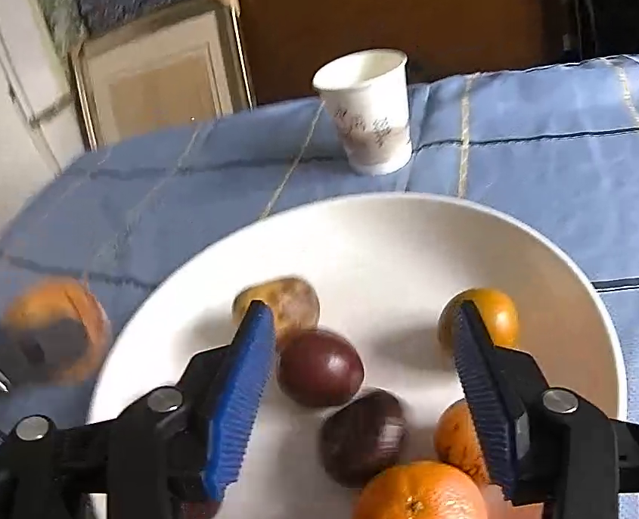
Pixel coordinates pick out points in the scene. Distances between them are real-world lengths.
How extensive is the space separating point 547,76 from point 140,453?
456 mm

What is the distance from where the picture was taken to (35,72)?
1.252 meters

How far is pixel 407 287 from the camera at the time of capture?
0.876 feet

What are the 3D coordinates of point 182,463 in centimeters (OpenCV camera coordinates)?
(-2.4, 3.6, 7.3)

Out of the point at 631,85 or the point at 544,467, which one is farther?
the point at 631,85

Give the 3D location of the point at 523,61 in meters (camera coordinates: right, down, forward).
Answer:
(0.512, -0.490, 1.014)

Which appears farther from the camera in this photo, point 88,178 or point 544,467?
point 88,178

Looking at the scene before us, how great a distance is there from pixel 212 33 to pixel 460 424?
1240 millimetres

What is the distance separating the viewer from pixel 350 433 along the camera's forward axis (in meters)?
0.185

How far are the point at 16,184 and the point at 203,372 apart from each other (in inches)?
59.65

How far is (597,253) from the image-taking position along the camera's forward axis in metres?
0.244

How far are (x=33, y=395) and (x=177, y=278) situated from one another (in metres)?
0.159

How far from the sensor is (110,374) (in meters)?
0.241

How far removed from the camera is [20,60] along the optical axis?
1.183 m

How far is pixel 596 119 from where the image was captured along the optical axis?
337 millimetres

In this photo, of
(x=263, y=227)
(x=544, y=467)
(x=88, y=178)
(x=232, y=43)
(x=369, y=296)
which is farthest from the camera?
(x=232, y=43)

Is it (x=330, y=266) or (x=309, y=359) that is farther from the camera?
(x=330, y=266)

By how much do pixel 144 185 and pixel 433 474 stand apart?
0.441 metres

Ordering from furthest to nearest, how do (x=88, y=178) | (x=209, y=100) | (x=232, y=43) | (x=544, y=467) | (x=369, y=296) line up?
(x=209, y=100) → (x=232, y=43) → (x=88, y=178) → (x=369, y=296) → (x=544, y=467)

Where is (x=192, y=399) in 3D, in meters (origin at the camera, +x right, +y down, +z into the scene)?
(-0.025, 0.028, 0.087)

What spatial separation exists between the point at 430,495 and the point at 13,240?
543 mm

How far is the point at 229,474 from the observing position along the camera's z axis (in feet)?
0.272

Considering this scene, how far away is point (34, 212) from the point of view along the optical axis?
0.523 m
